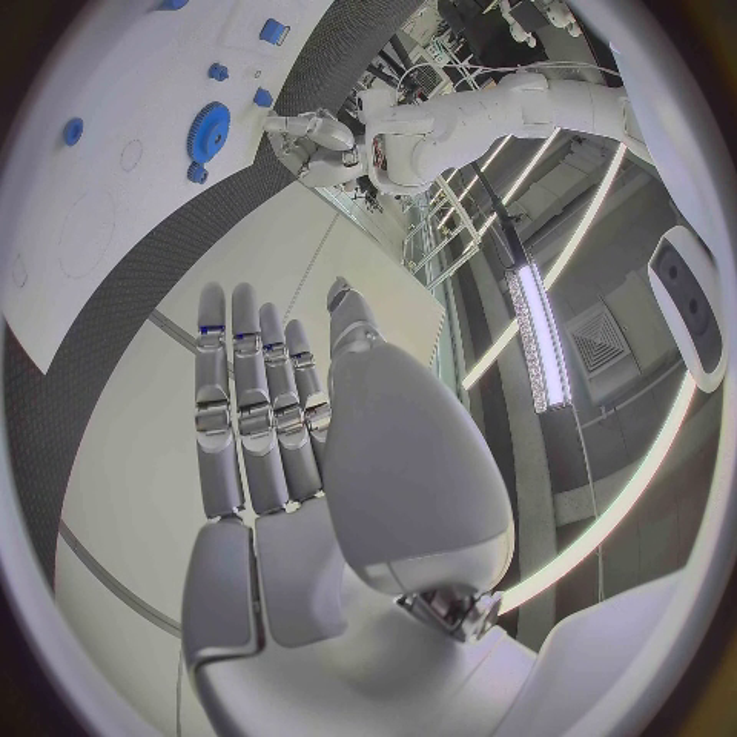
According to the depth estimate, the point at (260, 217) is 38.9 inches from the camera.
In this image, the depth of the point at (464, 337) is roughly 100.1 inches.
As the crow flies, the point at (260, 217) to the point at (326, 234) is 15.7 inches.
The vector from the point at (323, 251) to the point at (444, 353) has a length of 73.1 inches.
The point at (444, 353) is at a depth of 96.6 inches.
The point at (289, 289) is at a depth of 43.0 inches.
